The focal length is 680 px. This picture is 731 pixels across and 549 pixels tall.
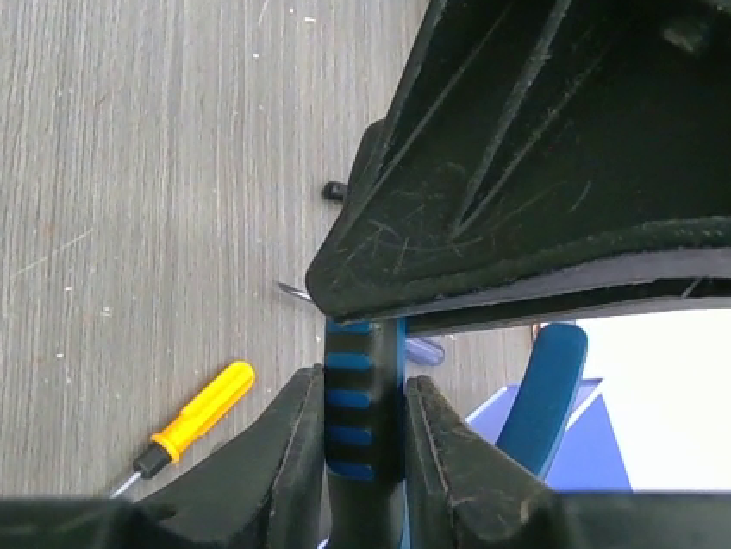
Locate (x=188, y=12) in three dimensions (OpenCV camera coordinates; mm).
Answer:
(-112, -165, 434)

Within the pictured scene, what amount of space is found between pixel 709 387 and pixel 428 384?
60.9 centimetres

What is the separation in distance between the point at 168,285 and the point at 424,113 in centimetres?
29.5

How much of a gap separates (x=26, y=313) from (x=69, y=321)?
0.84 inches

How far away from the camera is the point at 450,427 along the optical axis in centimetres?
10.4

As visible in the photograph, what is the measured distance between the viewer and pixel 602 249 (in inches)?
3.57

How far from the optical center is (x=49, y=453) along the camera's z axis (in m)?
0.33

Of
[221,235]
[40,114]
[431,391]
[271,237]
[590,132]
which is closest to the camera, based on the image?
[590,132]

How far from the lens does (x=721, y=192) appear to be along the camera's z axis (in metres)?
0.09

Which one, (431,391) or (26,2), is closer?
(431,391)

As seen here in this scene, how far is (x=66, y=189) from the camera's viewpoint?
359 millimetres

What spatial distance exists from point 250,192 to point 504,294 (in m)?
0.35

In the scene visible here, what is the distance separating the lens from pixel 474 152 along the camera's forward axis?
0.12m

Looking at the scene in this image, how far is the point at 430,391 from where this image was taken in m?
0.12

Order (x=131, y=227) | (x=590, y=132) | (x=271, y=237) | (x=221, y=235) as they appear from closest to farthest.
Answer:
(x=590, y=132)
(x=131, y=227)
(x=221, y=235)
(x=271, y=237)

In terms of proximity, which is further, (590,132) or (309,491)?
(590,132)

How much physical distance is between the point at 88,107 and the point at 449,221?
31.7 cm

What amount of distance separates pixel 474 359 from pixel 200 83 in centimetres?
31.7

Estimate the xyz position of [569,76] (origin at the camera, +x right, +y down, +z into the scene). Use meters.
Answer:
(0.031, -0.030, 0.104)

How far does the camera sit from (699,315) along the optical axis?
25.91 inches

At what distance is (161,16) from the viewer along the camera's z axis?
419mm

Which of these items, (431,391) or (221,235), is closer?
(431,391)

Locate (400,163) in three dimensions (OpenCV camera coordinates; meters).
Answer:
(0.007, -0.021, 0.129)
